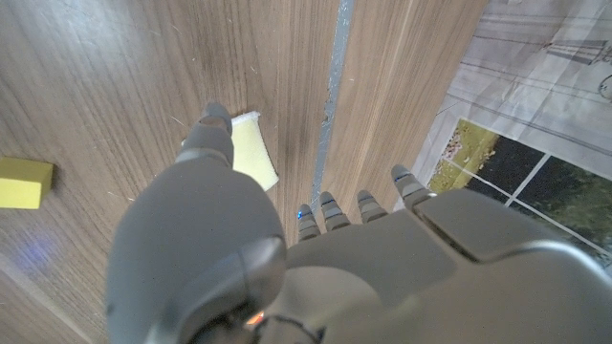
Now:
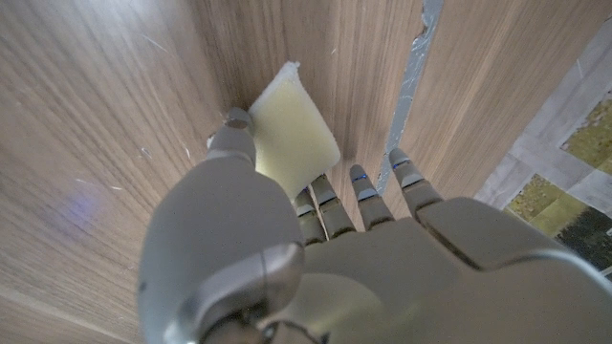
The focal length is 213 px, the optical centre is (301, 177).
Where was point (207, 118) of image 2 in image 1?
[178, 140]
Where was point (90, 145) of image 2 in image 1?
[100, 151]
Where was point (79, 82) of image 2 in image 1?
[105, 117]
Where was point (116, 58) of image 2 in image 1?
[130, 106]
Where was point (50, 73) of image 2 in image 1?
[90, 111]
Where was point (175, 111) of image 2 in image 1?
[158, 134]
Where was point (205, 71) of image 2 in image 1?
[179, 114]
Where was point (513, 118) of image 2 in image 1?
[371, 149]
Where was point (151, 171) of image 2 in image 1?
[136, 170]
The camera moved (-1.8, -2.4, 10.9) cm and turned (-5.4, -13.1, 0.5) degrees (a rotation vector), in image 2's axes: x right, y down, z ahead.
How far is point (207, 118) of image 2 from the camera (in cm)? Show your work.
Same point in image 1: (178, 140)
Lens distortion: small
With the camera's turn undone = (178, 140) rotated by (5.4, 13.1, -0.5) degrees = (234, 124)
Parallax in x = 234 - 207 = 27 px
Pixels from centre = 234 - 301 = -67 px
Depth = (focal length * move right - pixels from centre * move ahead) / parallax = (213 * (-1.8) - (-67) * 10.9) / 27 = (-383.4 - (-730.3)) / 27 = 346.9 / 27 = 12.8 cm
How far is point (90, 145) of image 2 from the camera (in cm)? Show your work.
Same point in image 1: (100, 151)
Lens distortion: small
With the camera's turn undone = (100, 151) rotated by (5.4, 13.1, -0.5) degrees = (175, 137)
Parallax in x = 175 - 90 = 85 px
Pixels from centre = 175 - 301 = -126 px
Depth = (focal length * move right - pixels from centre * move ahead) / parallax = (213 * (-1.8) - (-126) * 10.9) / 85 = (-383.4 - (-1373.4)) / 85 = 990 / 85 = 11.6 cm
